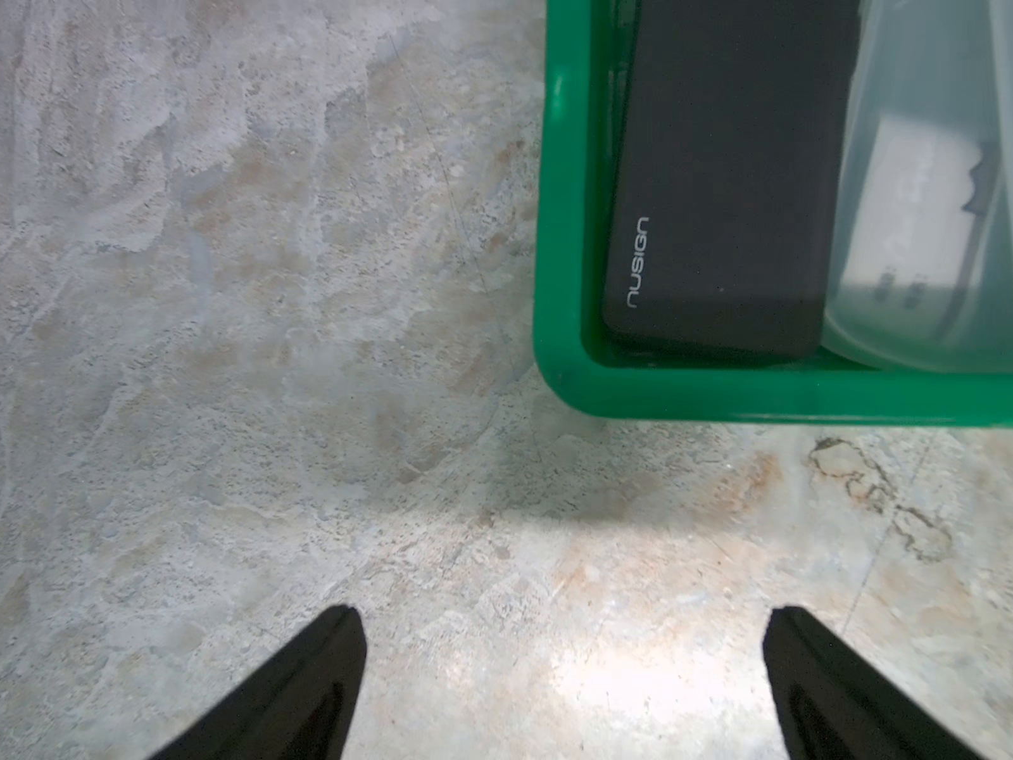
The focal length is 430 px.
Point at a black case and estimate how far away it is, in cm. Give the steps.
Position in the image: (729, 167)
Edges: (620, 156), (836, 184)
Size in pixels = sqrt((836 - 620)^2 + (184 - 156)^2) = 218 px
Real size ≈ 6.8 cm
Depth = focal length * real size / size in pixels = 430 * 6.8 / 218 = 13.4 cm
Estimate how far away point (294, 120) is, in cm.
17.5
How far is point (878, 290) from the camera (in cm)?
13.7
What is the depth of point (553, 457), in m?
0.16
